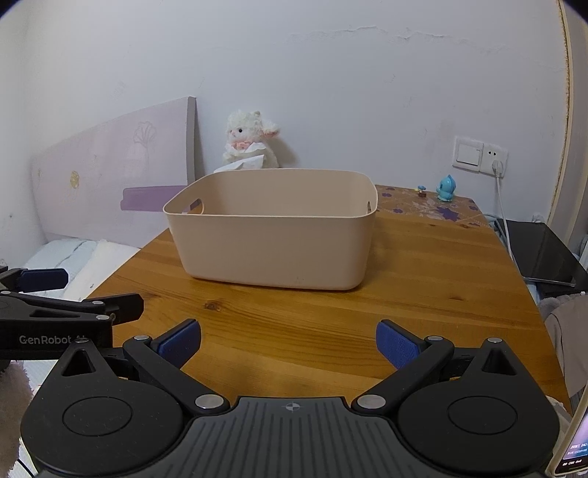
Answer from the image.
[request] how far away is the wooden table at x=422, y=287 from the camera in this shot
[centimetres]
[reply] 36.9 cm
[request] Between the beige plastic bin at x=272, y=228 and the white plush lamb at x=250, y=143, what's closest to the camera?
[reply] The beige plastic bin
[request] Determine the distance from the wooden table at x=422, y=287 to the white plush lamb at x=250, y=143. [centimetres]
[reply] 55.5 cm
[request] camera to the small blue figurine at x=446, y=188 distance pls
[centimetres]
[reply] 62.4 cm
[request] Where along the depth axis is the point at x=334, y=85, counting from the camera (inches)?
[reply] 24.6 in
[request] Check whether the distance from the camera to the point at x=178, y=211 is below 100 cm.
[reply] Yep
